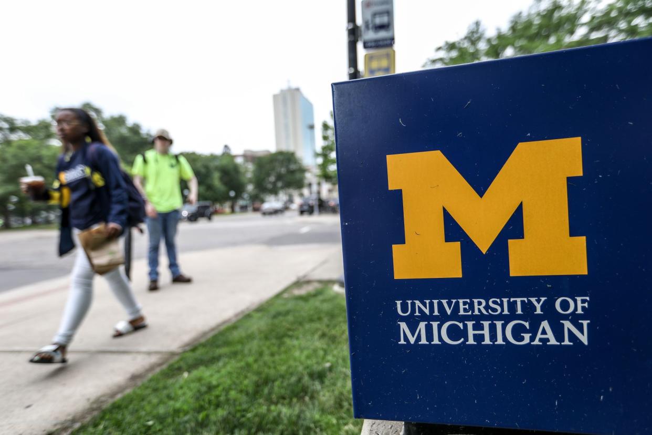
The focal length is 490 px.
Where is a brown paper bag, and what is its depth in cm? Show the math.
Pixel: (101, 249)
Endpoints: (88, 229), (114, 268)
Apparent size = √((114 − 88)² + (268 − 229)²) = 47 px
Actual size ≈ 30.3 cm
Depth = focal length × actual size ÷ apparent size = 490 × 30.3 ÷ 47 = 315.9 cm
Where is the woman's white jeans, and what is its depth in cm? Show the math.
Pixel: (85, 294)
Endpoints: (53, 340), (121, 267)
Apparent size = √((121 − 53)² + (340 − 267)²) = 100 px
Actual size ≈ 65.1 cm
Depth = focal length × actual size ÷ apparent size = 490 × 65.1 ÷ 100 = 319.0 cm
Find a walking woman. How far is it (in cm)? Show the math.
Pixel: (81, 213)
Endpoints: (65, 361), (85, 111)
Apparent size = √((85 − 65)² + (361 − 111)²) = 251 px
Actual size ≈ 167.3 cm
Depth = focal length × actual size ÷ apparent size = 490 × 167.3 ÷ 251 = 326.6 cm
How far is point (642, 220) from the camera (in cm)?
152.0
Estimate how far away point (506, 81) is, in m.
1.573
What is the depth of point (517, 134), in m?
1.569
